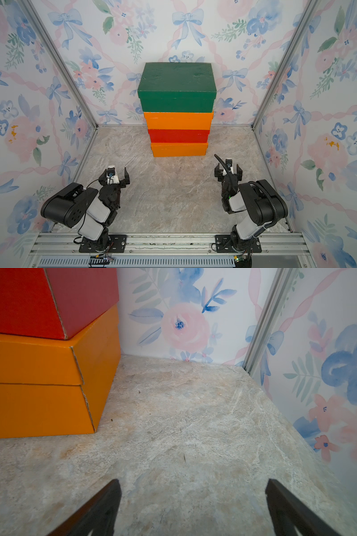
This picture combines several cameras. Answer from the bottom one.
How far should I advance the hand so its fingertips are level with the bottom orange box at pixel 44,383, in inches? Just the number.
3.3
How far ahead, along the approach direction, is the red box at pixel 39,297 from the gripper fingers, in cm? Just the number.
8.3
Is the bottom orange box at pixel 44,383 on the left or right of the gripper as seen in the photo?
left
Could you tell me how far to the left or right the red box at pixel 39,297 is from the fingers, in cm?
left by 13.1
